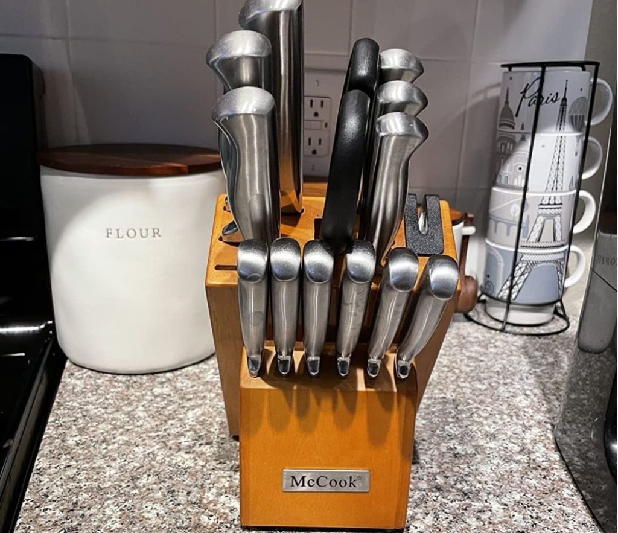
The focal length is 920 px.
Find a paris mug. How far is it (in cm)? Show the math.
Position in the image: (551, 101)
Edge pixels: (500, 102), (612, 98)
Apparent size = sqrt((612 - 500)**2 + (102 - 98)**2) = 112 px
Actual size ~ 10.7 cm
Depth = focal length * actual size / apparent size = 920 * 10.7 / 112 = 87.9 cm
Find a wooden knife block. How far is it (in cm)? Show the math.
Position in the image: (230, 302)
Edge pixels: (209, 306), (458, 295)
Apparent size = sqrt((458 - 209)**2 + (306 - 295)**2) = 249 px
Actual size ~ 18.7 cm
Depth = focal length * actual size / apparent size = 920 * 18.7 / 249 = 69.1 cm
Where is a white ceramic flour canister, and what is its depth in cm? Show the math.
Position in the image: (130, 252)
Edge pixels: (125, 145), (136, 373)
Apparent size = sqrt((136 - 125)**2 + (373 - 145)**2) = 228 px
Actual size ~ 20.3 cm
Depth = focal length * actual size / apparent size = 920 * 20.3 / 228 = 81.9 cm
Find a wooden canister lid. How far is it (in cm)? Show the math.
Position in the image: (131, 159)
Edge pixels: (37, 157), (220, 160)
Apparent size = sqrt((220 - 37)**2 + (160 - 157)**2) = 183 px
Actual size ~ 16.2 cm
Depth = focal length * actual size / apparent size = 920 * 16.2 / 183 = 81.4 cm
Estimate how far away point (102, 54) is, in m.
0.91
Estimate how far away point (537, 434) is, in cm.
79.4
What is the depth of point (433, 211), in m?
0.71
